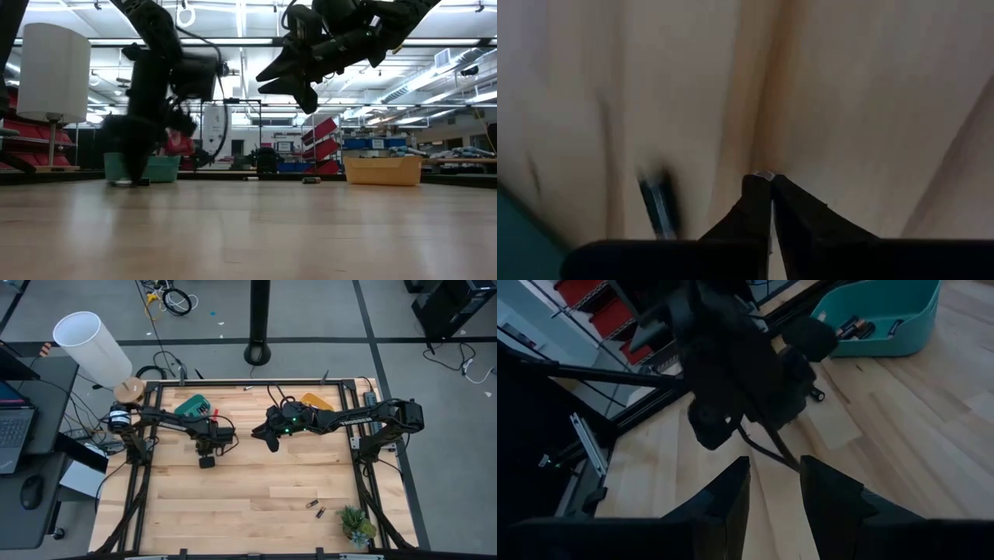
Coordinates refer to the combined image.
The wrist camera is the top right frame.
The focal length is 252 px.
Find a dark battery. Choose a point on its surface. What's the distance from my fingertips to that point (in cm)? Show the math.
Where the fingertips would meet: at (770, 186), depth ≈ 11.0 cm
Dark battery: at (657, 205), depth ≈ 11.4 cm
Ahead = object depth − fingertip depth = 11.4 − 11.0 = 0.4 cm
Right of the fingertips ≈ -5.1 cm
Down from the fingertips ≈ 1.0 cm
Total distance = √(ahead² + right² + down²) = √(0.4² + (-5.1)² + 1.0²) = 5.2 cm
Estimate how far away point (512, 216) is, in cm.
12.2
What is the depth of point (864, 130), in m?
0.10
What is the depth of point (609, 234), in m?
0.14
